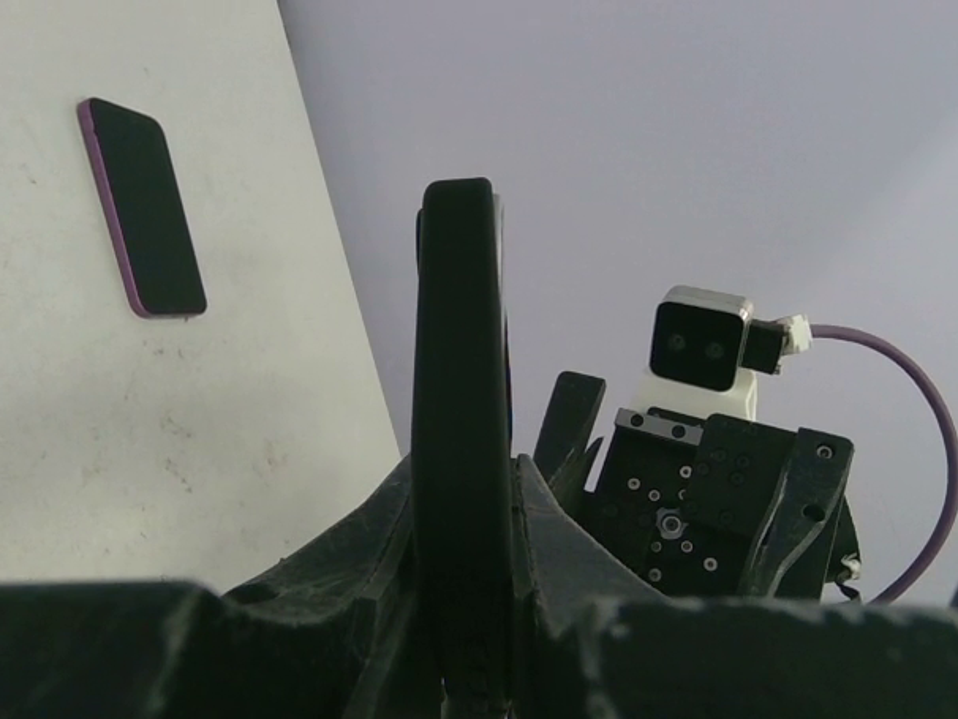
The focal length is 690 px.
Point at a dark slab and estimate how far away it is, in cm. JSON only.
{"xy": [144, 207], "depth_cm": 46.7}
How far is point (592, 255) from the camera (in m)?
0.79
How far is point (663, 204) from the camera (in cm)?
77.3
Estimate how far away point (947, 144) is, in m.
0.73
